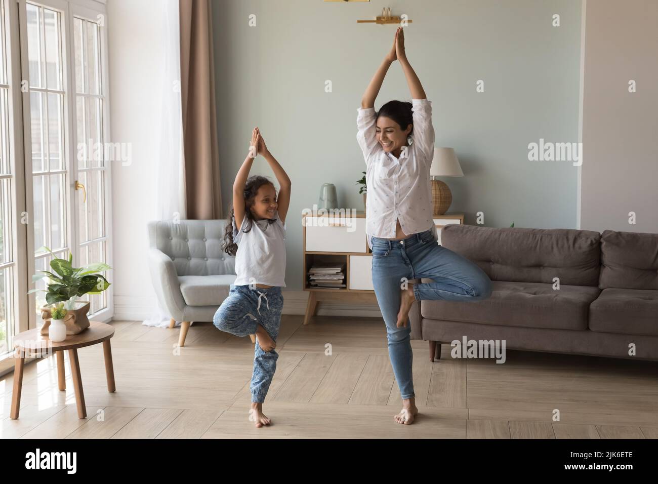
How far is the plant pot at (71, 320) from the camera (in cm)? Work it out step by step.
Edge pixels: (41, 318), (88, 318)
Actual size ≈ 22.5 cm
Size in the image = 88 - 41 = 47 px
Focal length ≈ 700 px
Depth = focal length · actual size / size in the image = 700 · 22.5 / 47 = 335.1 cm
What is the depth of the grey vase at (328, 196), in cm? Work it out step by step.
Edge pixels: (328, 183), (328, 210)
Actual size ≈ 20.2 cm
Size in the image = 210 - 183 = 27 px
Depth = focal length · actual size / size in the image = 700 · 20.2 / 27 = 523.7 cm
